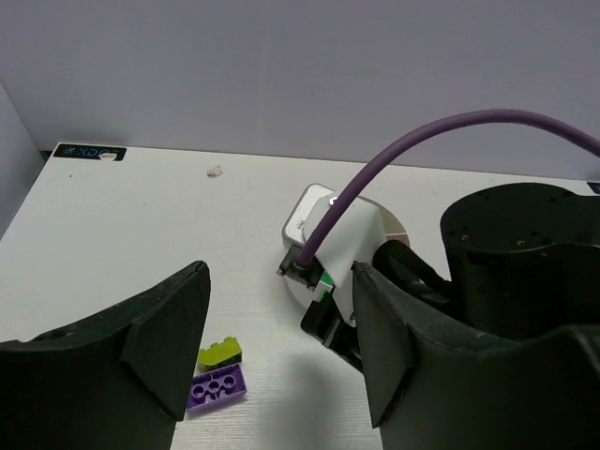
Input: Could you check which is nearer to the camera, the surface at [174, 66] or the surface at [246, 127]?
Output: the surface at [174, 66]
Input: i need the depth for the surface at [177, 152]
Output: roughly 634 millimetres
Input: what is distance between the surface at [151, 132] and the surface at [217, 88]
Output: roughly 145 millimetres
Input: What is the depth value of the surface at [217, 88]?
Output: roughly 556 millimetres
